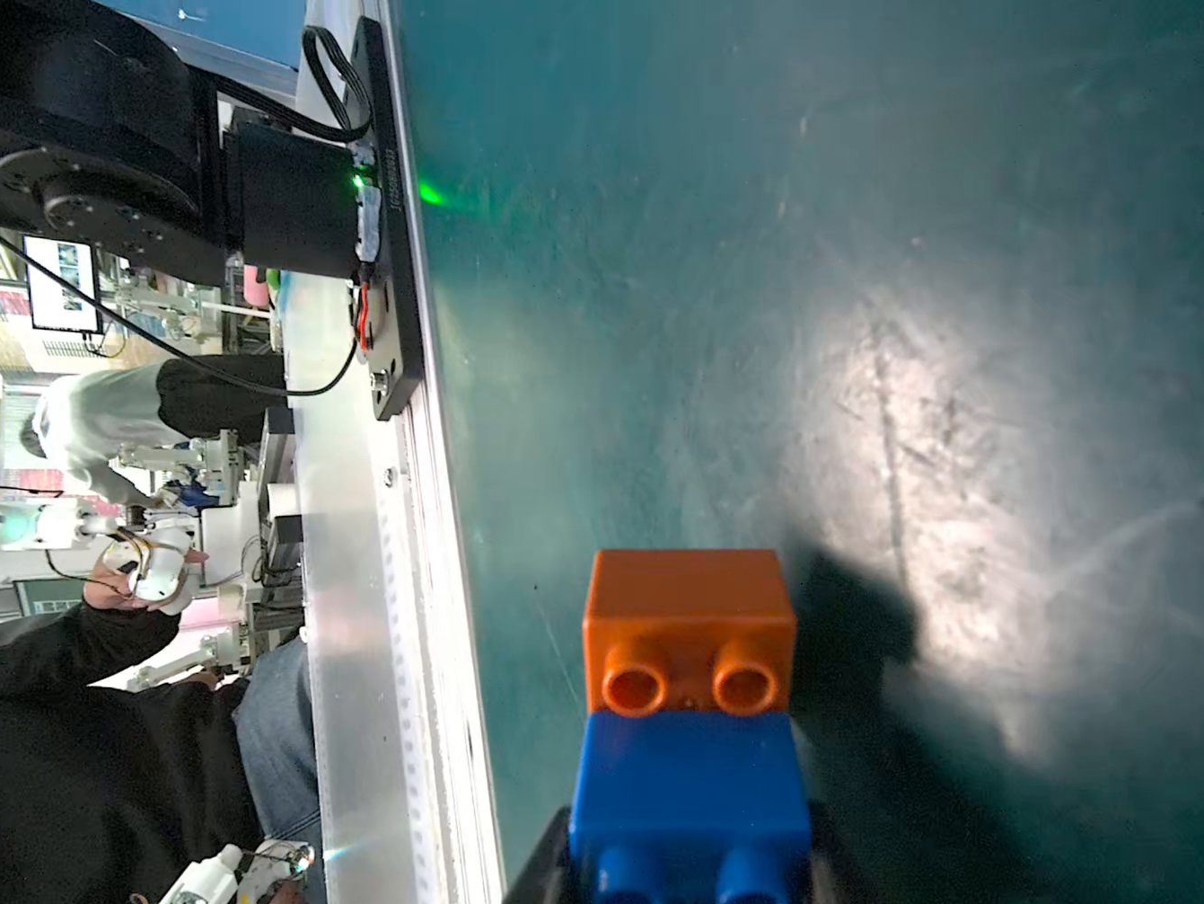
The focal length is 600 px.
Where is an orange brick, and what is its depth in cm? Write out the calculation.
Location: (691, 623)
Edges: (584, 633), (795, 633)
Span in pixels = 795 − 584 = 211 px
Physical span ≈ 3.1 cm
Distance from the camera = focal length × physical span / span in pixels = 600 × 3.1 / 211 = 8.8 cm
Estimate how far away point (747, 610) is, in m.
0.091
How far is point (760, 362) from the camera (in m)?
0.114
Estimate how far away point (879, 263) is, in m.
0.094
